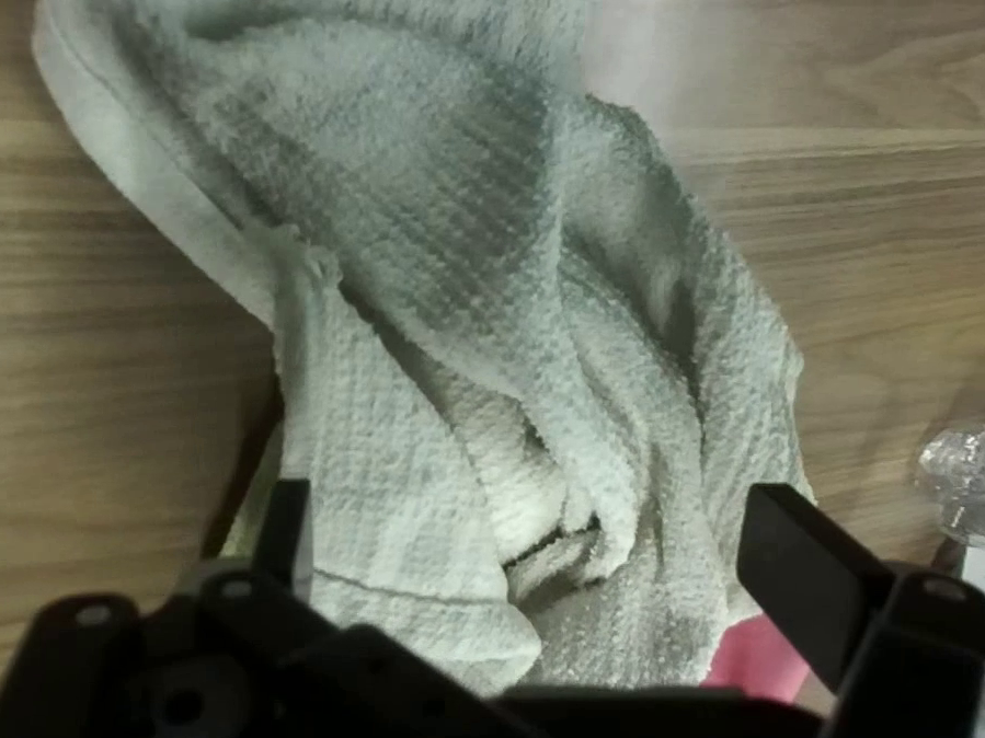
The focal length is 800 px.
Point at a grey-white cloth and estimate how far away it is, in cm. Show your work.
Location: (428, 220)
Edge pixels: (281, 385), (681, 186)
Size in pixels = sqrt((681 - 281)^2 + (385 - 186)^2) = 447 px
Physical size: about 11.3 cm
Depth = focal length * physical size / size in pixels = 800 * 11.3 / 447 = 20.2 cm
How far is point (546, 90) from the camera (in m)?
0.19
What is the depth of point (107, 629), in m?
0.10
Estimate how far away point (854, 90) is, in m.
0.28
